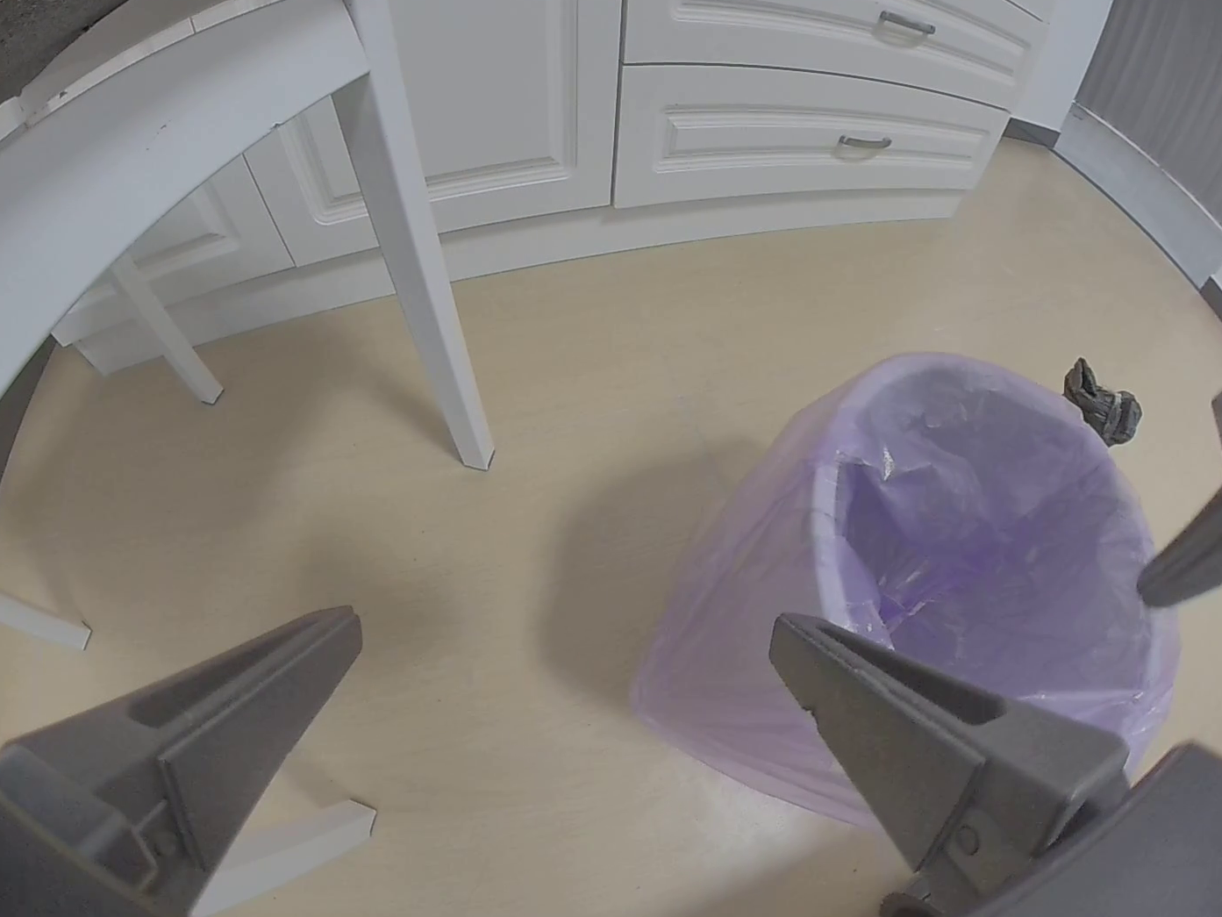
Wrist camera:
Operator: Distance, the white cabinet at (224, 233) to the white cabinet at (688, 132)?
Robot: about 557 millimetres
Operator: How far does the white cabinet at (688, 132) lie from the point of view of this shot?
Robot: about 492 millimetres
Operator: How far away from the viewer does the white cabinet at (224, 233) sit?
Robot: about 428 millimetres
